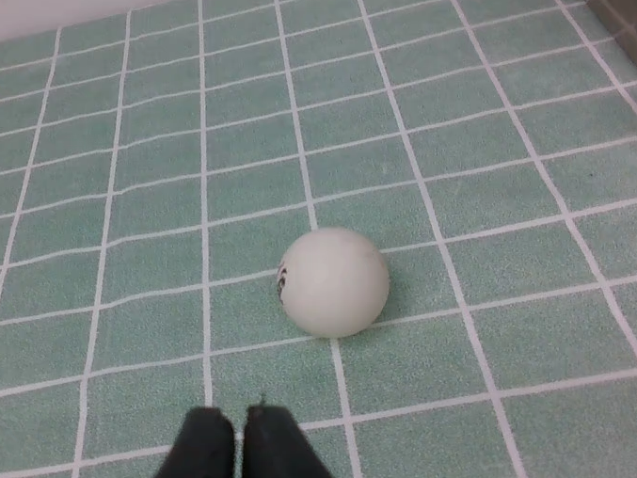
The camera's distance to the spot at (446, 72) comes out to forty-two centimetres.
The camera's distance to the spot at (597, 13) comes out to forty-three centimetres.
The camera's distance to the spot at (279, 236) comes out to thirty-six centimetres.
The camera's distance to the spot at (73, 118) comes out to forty-five centimetres.
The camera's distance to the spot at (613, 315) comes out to thirty centimetres.
